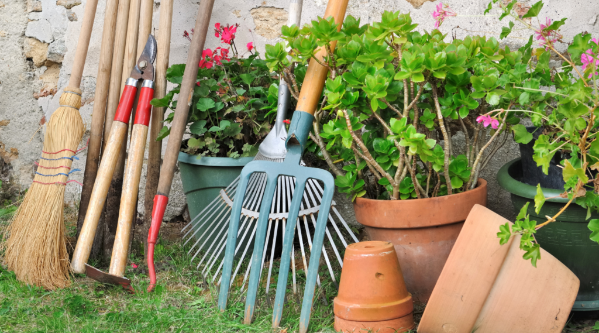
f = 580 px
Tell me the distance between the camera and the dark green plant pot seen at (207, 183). 1.70m
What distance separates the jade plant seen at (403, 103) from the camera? 1.40m
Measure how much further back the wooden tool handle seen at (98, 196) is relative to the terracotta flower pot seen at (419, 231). 0.22m
